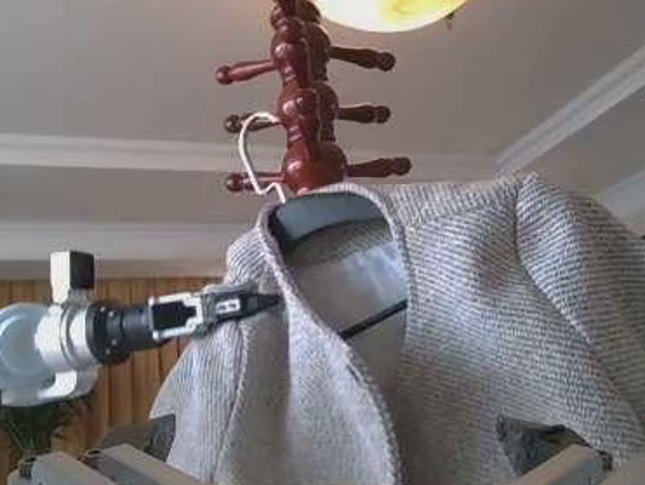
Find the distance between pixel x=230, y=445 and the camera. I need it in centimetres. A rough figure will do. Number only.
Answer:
53
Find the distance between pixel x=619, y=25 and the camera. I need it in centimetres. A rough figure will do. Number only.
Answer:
306
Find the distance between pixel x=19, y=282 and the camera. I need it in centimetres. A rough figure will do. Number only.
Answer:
484
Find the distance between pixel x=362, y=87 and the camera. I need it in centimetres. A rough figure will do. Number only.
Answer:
337
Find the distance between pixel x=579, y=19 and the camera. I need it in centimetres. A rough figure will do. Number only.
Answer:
298
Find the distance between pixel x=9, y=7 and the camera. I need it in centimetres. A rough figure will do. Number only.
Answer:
251
